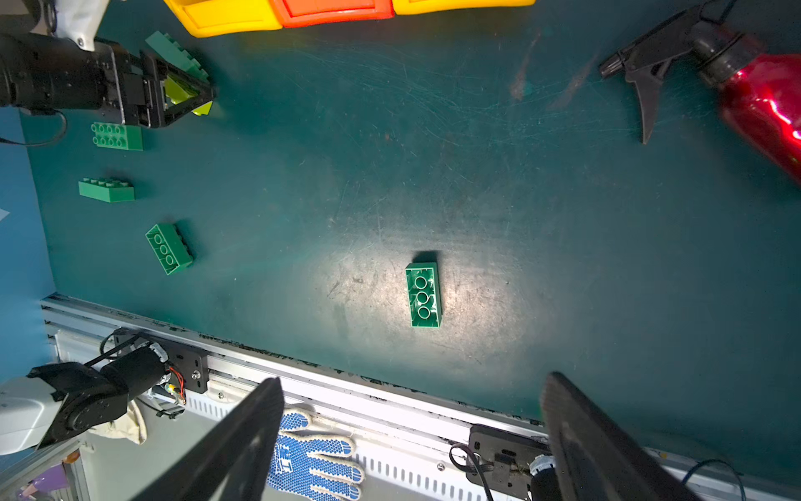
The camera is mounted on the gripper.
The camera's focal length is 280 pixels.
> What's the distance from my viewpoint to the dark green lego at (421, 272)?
approximately 302 mm
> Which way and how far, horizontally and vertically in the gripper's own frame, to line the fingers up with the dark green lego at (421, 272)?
right 24 mm, then down 85 mm
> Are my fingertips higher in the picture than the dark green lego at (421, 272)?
no
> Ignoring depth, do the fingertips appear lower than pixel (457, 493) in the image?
no
